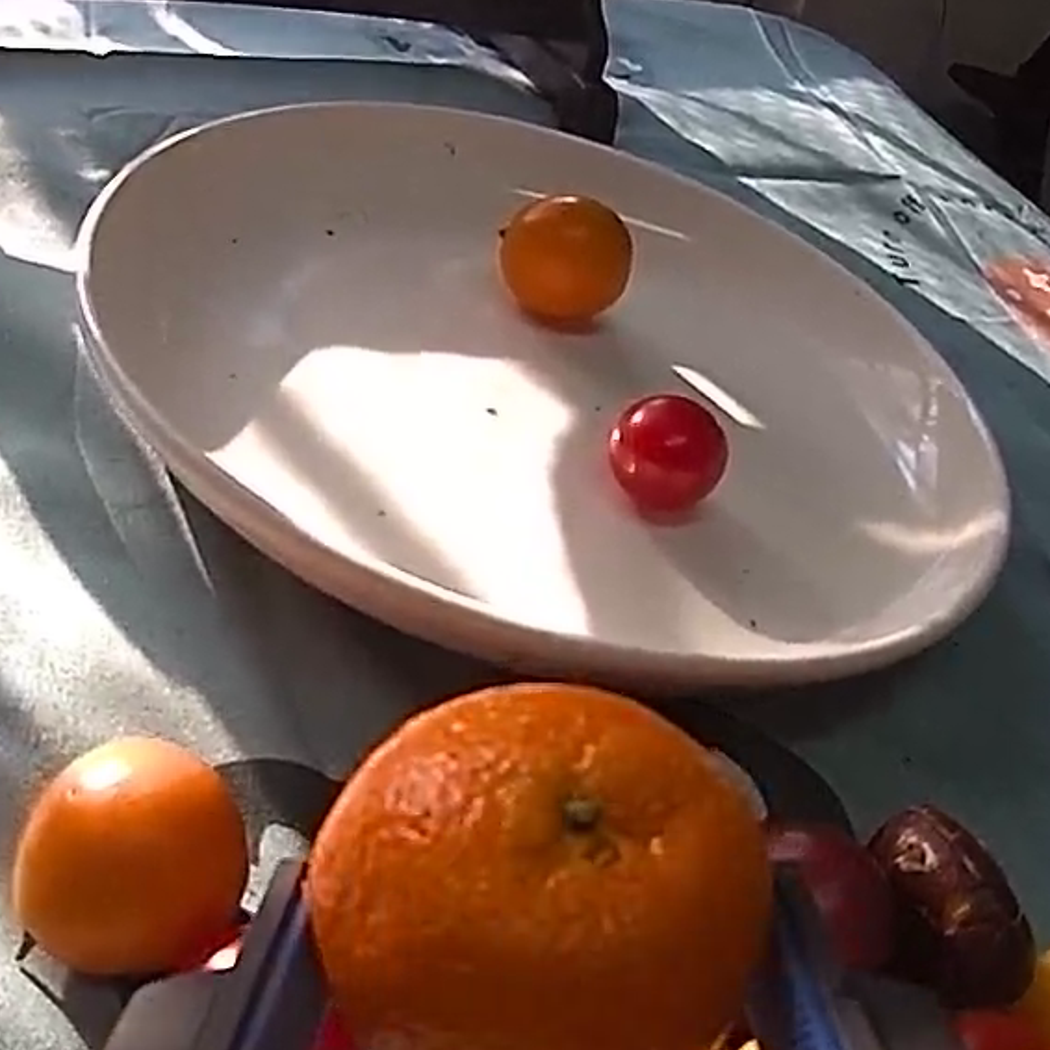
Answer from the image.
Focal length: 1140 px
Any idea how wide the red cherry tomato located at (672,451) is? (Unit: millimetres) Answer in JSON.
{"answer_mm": 29}
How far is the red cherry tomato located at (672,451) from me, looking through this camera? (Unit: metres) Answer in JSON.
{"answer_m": 0.273}
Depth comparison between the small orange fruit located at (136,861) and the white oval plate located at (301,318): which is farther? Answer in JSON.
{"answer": "white oval plate"}
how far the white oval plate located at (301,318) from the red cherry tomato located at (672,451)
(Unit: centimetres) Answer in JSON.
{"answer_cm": 11.0}
